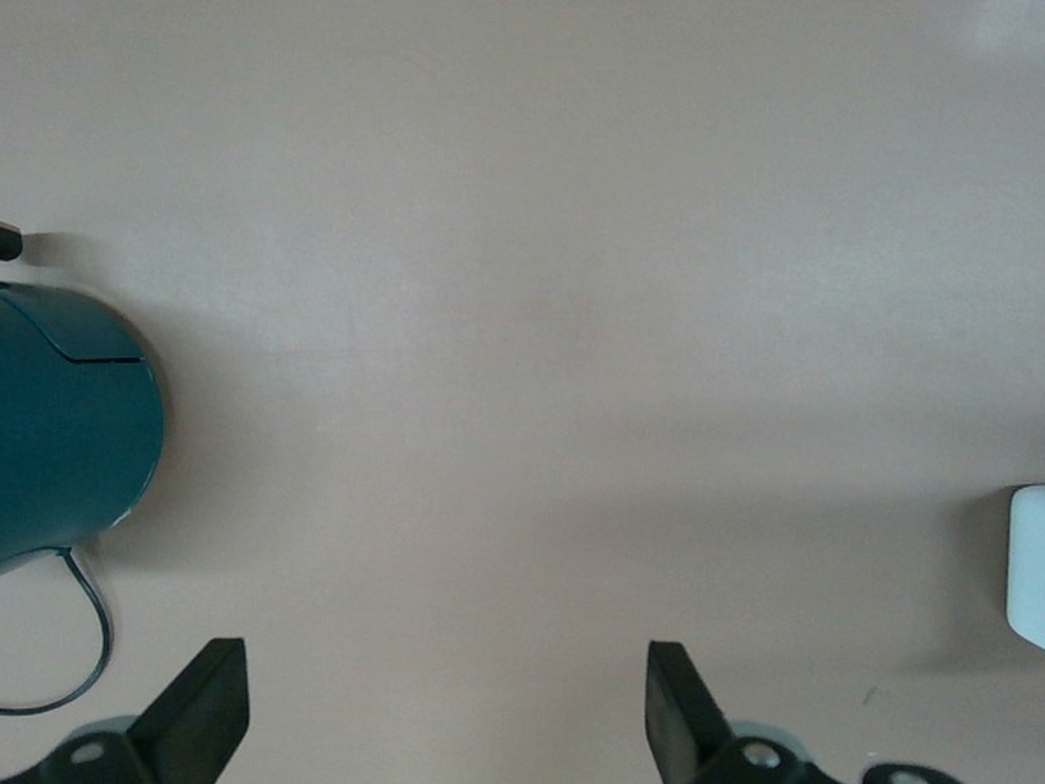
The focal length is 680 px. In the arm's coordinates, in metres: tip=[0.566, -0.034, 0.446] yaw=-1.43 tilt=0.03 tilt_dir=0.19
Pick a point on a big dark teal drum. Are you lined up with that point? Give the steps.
Big dark teal drum: pixel (41, 395)
Where the gripper would land: (480, 471)
Offset right in the image ≈ -0.287 m
Offset up in the image ≈ 0.074 m
Image right, in the arm's axes = (cos(yaw), sin(yaw)) = (cos(-1.43), sin(-1.43)) = (0.140, -0.990)
Image up, in the arm's axes = (-sin(yaw), cos(yaw)) = (0.990, 0.140)
Move = offset right × image right + offset up × image up = -0.287 × (0.140, -0.990) + 0.074 × (0.990, 0.140) = (0.033, 0.294) m
Target = tip + move = (0.566, -0.034) + (0.033, 0.294) = (0.599, 0.260) m
Length of the move = √(0.033² + 0.294²) = 0.296 m
Lined up (within 0.02 m)? 0.296 ≥ 0.02, so no
